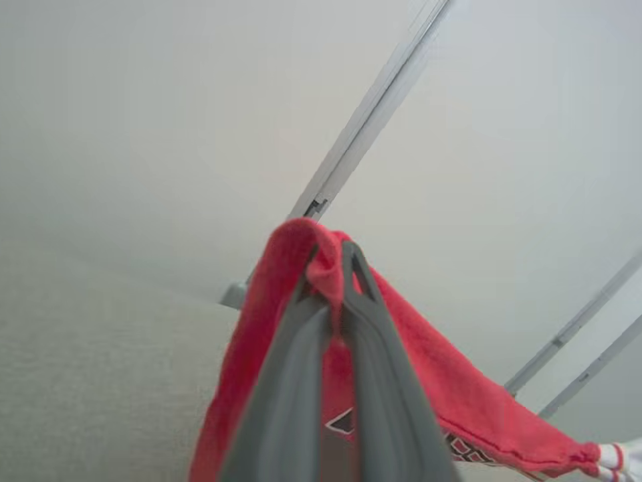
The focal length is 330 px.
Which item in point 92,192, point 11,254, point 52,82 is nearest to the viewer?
point 11,254

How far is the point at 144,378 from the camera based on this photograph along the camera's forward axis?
0.291 m

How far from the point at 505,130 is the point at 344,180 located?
392 millimetres

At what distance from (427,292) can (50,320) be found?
0.801m

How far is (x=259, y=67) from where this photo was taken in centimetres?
56.0

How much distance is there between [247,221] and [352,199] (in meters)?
0.228

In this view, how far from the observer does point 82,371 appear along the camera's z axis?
0.268m

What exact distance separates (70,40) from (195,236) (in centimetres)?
37.0

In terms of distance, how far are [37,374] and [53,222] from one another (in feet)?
1.557

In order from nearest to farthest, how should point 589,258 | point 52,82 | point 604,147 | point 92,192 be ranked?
point 52,82, point 92,192, point 604,147, point 589,258

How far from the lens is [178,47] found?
0.524 metres

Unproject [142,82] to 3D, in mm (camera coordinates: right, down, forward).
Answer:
(-290, -257, 536)

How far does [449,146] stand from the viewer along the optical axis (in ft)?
2.313

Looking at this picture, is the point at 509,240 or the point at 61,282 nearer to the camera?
the point at 61,282

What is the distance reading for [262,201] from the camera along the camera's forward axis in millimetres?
672

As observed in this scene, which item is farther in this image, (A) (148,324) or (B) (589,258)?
(B) (589,258)

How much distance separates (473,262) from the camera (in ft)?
2.882

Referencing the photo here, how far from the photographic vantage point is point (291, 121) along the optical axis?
2.009 feet

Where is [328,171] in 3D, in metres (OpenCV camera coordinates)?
(0.014, -0.144, 0.672)

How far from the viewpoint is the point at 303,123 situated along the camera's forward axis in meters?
0.618

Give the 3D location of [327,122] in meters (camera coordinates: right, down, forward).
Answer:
(0.012, -0.228, 0.627)

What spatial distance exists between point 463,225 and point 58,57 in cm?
85.9

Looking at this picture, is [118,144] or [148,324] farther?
[118,144]
